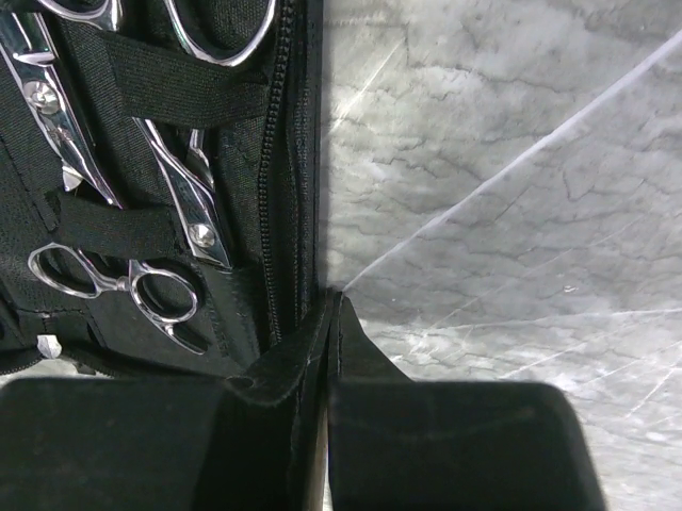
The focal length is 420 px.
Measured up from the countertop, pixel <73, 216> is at 1.5 cm.
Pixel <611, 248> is 0.0 cm above the countertop.
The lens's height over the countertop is 10.4 cm.
